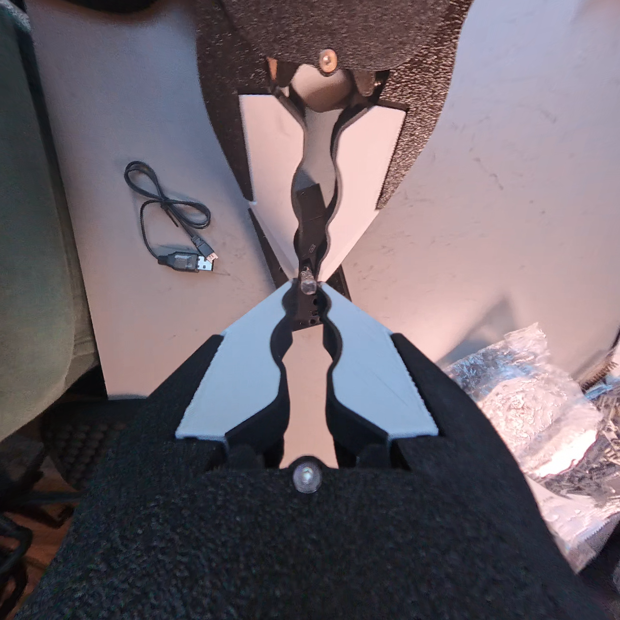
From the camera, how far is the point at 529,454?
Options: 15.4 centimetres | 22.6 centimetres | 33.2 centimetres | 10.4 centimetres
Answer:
22.6 centimetres
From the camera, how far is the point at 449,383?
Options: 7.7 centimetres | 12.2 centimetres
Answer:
7.7 centimetres
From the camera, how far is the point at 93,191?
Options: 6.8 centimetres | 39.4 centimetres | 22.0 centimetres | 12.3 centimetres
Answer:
22.0 centimetres
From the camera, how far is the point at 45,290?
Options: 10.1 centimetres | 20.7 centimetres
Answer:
20.7 centimetres
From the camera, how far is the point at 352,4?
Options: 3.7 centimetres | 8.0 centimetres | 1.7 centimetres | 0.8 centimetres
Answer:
8.0 centimetres
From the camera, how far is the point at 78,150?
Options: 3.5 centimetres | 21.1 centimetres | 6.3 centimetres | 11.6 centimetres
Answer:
21.1 centimetres
